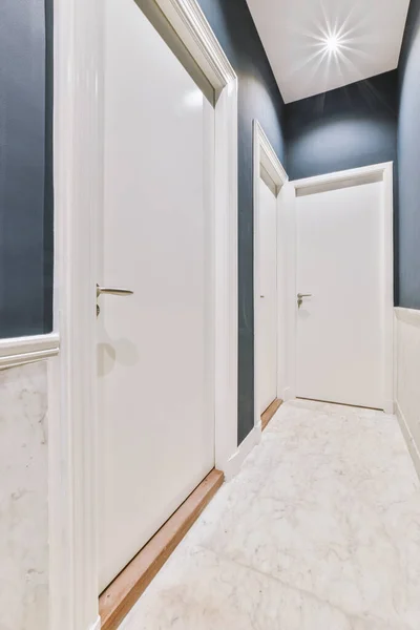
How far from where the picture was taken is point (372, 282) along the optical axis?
2.42 metres

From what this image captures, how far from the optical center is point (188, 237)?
124 cm

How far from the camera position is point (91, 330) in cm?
72

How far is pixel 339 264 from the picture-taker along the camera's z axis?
253 centimetres

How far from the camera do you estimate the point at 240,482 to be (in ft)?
4.77

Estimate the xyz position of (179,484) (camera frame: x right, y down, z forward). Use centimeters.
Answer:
(-12, 68, 119)

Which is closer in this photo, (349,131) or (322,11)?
(322,11)

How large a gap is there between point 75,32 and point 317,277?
7.71ft

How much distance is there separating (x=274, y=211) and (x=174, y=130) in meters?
1.57

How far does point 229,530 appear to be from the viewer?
3.74 feet

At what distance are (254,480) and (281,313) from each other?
1463 millimetres

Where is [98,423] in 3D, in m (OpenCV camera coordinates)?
(-0.30, 0.29, 0.80)

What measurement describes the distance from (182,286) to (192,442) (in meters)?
0.68

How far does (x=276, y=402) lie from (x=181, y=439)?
4.90ft

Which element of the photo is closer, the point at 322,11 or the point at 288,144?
the point at 322,11

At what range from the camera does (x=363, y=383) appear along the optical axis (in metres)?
2.46

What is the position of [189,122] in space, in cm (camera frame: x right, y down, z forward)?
(-9, -81, 123)

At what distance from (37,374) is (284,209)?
7.98 feet

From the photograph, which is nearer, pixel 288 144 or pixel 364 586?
pixel 364 586

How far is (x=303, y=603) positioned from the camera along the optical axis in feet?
2.83

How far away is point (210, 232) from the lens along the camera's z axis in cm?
142

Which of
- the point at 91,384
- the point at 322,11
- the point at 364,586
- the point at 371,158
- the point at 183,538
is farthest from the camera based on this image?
the point at 371,158

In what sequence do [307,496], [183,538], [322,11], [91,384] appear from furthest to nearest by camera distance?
1. [322,11]
2. [307,496]
3. [183,538]
4. [91,384]
